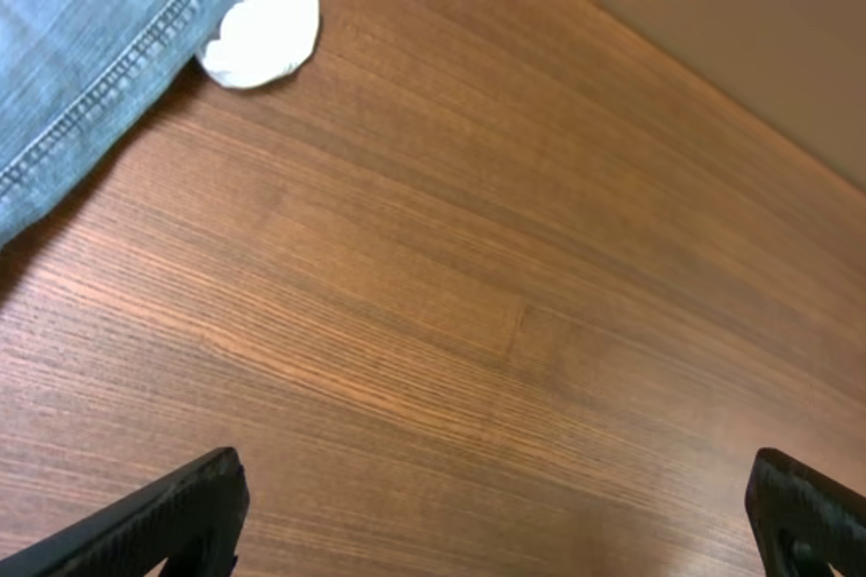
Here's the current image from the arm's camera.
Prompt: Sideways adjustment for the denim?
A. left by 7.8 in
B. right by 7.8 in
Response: A

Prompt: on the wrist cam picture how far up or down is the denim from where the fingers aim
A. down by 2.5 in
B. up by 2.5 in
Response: B

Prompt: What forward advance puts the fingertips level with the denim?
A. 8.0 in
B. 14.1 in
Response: A

